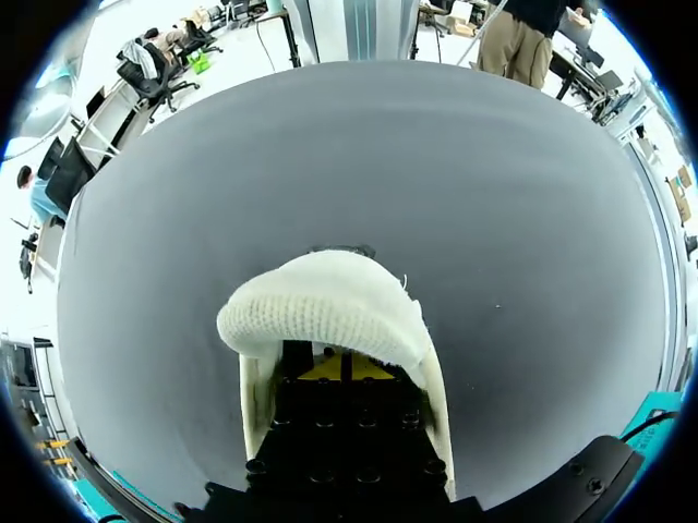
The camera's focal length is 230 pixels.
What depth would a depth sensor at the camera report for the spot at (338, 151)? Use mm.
~185 millimetres

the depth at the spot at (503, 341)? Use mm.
~138 millimetres

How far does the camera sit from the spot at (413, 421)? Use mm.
~62 millimetres

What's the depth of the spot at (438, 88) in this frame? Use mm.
~205 millimetres

